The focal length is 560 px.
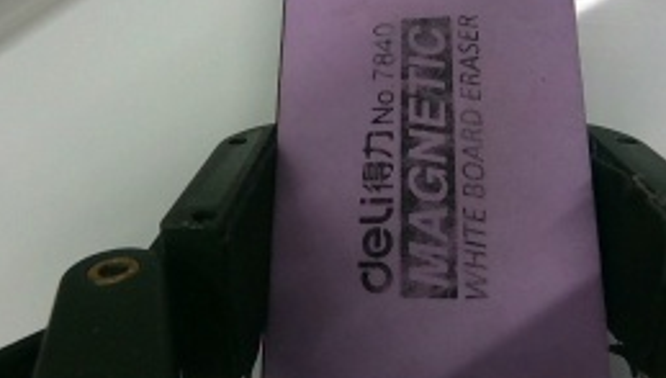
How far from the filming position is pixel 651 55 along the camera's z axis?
4.32 inches

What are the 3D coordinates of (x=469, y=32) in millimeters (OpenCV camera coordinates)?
(21, -24, 83)

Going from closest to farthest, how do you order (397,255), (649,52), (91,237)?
(397,255) < (649,52) < (91,237)

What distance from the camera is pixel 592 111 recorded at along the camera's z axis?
11.1cm

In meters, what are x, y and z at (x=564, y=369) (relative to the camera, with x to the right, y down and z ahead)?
(0.031, 0.024, 0.074)

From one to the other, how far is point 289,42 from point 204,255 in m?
0.039

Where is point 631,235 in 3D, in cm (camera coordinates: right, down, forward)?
(3.9, 0.6, 7.0)

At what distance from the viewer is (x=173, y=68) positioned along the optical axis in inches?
5.44

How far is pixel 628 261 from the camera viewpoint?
71mm

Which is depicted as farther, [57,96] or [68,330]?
[57,96]

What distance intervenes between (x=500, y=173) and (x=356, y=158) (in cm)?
2.1

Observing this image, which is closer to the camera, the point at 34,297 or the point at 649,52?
the point at 649,52

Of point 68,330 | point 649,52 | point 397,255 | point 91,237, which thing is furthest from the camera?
point 91,237

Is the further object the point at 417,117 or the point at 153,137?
the point at 153,137

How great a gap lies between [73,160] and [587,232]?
4.65 inches

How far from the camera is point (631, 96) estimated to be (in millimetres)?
109

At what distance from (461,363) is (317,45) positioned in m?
0.052

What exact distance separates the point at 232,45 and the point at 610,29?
0.283 ft

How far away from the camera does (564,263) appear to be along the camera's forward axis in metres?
0.075

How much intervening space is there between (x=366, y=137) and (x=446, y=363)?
3.4 centimetres

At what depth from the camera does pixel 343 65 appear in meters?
0.087

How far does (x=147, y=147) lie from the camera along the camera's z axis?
135 mm

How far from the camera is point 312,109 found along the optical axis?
8.7cm
